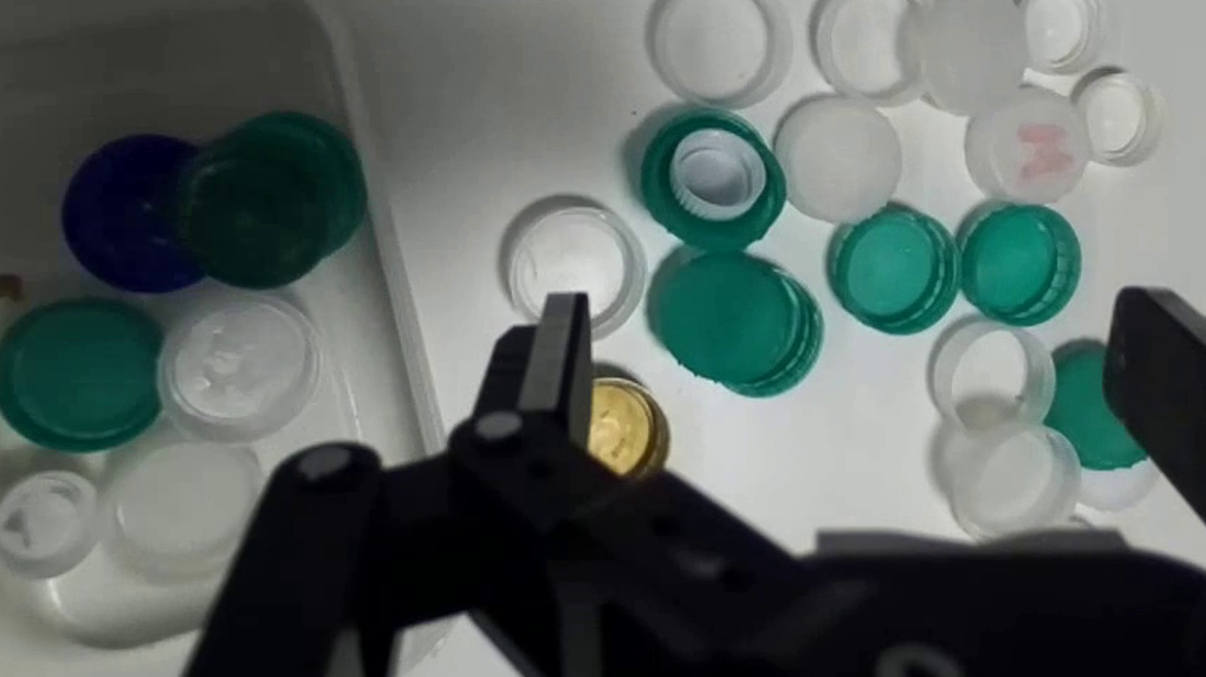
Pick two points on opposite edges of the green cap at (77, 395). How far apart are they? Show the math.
Physical span ≈ 3.9 cm
Edges: (77, 300), (77, 452)
Span in pixels = 452 - 300 = 152 px
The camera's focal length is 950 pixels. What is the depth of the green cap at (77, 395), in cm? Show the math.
Depth = focal length · physical span / span in pixels = 950 · 3.9 / 152 = 24.4 cm
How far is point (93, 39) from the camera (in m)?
0.246
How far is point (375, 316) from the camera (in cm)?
26.8
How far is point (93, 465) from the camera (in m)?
0.250
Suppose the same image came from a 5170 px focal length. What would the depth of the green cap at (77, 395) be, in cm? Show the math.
Depth = focal length · physical span / span in pixels = 5170 · 3.9 / 152 = 132.7 cm
